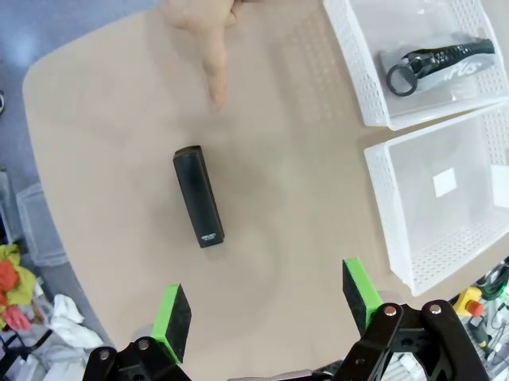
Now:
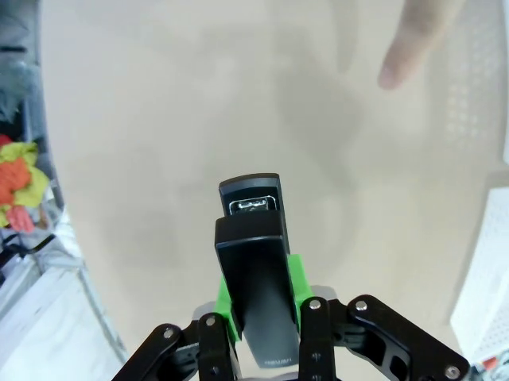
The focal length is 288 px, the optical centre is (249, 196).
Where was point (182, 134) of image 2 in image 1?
[128, 175]
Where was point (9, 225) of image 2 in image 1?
[7, 326]
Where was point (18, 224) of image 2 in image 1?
[15, 323]
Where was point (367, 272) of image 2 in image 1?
[286, 241]
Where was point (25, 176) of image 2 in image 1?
[12, 276]
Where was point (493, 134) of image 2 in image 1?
[350, 110]
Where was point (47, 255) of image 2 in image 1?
[48, 352]
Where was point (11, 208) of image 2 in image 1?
[6, 308]
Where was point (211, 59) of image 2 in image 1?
[134, 126]
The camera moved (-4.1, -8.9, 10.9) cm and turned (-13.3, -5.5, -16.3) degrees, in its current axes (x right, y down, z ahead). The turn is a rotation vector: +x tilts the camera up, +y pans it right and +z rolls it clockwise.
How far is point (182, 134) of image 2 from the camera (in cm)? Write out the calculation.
Match in image 1: (128, 175)
Lens distortion: too large to triangulate
Depth ≈ 21.1 cm
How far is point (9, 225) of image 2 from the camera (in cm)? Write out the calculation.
Match in image 1: (7, 326)
Lens distortion: too large to triangulate
Depth ≈ 108.9 cm
